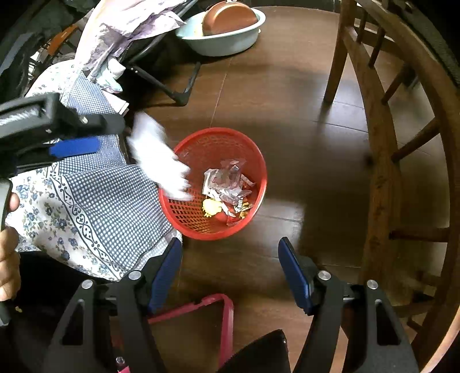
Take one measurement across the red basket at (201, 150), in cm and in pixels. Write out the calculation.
Physical size ≈ 20.4 cm
Edges: (196, 238), (234, 130)
Apparent size = √((234 − 196)² + (238 − 130)²) = 114 px
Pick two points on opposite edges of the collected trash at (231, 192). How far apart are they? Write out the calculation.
Physical size ≈ 12.0 cm
Edges: (202, 192), (252, 192)
Apparent size = 252 − 202 = 50 px
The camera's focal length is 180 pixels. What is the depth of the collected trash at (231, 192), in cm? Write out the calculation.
Distance from the camera = focal length × physical size ÷ apparent size = 180 × 12.0 ÷ 50 = 43.2 cm
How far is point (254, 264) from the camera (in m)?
0.435
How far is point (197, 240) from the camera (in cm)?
48.5
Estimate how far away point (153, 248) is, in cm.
30.0
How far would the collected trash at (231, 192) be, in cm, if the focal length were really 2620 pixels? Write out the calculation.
Distance from the camera = focal length × physical size ÷ apparent size = 2620 × 12.0 ÷ 50 = 628.8 cm
